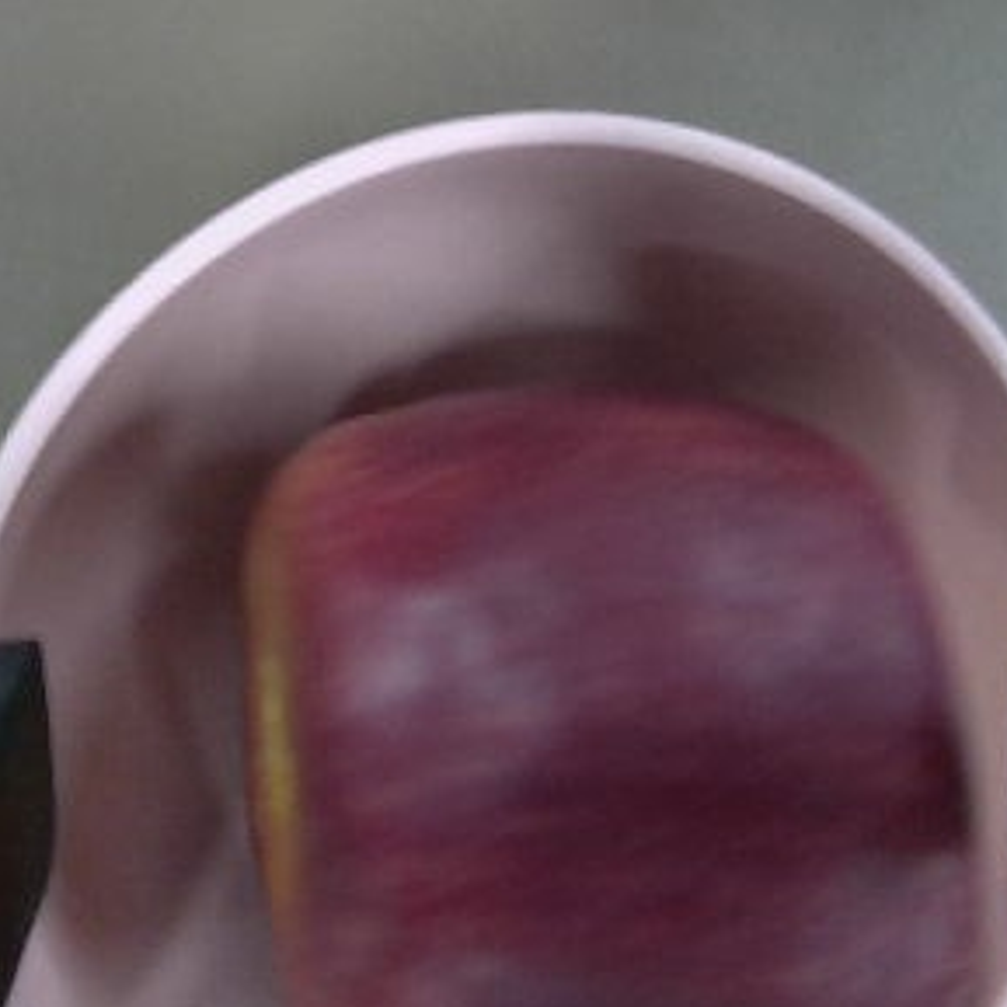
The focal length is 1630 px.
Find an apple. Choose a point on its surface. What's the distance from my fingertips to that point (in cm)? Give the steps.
Where the fingertips would meet: at (528, 693), depth ≈ 15.9 cm
Apple: at (611, 817), depth ≈ 14.5 cm
Ahead = object depth - fingertip depth = 14.5 - 15.9 = -1.4 cm
Right of the fingertips ≈ 0.6 cm
Down from the fingertips ≈ 0.7 cm
Straight-line distance = √(ahead² + right² + down²) = √((-1.4)² + 0.6² + 0.7²) = 1.7 cm
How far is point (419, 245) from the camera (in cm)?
18.6
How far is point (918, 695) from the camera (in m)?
0.15
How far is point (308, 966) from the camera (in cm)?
14.8
